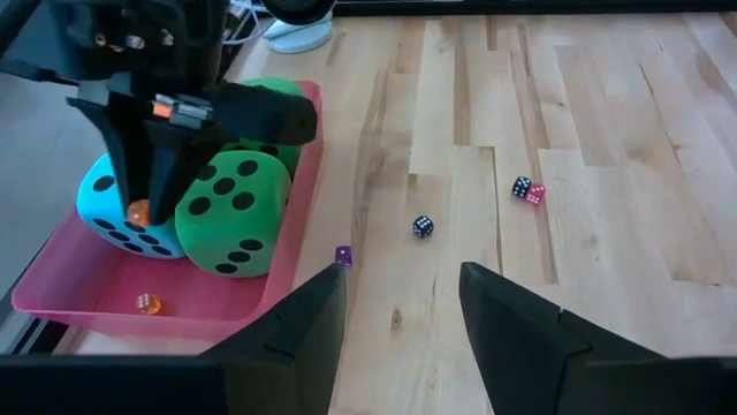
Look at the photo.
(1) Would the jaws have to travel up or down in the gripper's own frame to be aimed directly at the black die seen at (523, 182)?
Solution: down
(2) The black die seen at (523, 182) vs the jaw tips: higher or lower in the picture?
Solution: higher
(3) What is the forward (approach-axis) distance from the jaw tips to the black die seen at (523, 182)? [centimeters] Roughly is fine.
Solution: 24cm
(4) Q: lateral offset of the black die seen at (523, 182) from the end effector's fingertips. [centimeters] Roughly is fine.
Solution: right 13cm
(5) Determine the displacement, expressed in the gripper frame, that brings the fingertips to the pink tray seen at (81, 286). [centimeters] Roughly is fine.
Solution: left 26cm; down 11cm; forward 18cm
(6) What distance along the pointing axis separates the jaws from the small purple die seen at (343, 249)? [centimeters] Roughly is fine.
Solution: 19cm
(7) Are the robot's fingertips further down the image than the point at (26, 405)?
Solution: no
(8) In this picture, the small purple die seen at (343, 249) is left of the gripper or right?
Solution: left
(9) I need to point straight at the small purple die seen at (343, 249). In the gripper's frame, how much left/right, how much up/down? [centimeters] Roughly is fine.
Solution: left 3cm; down 9cm
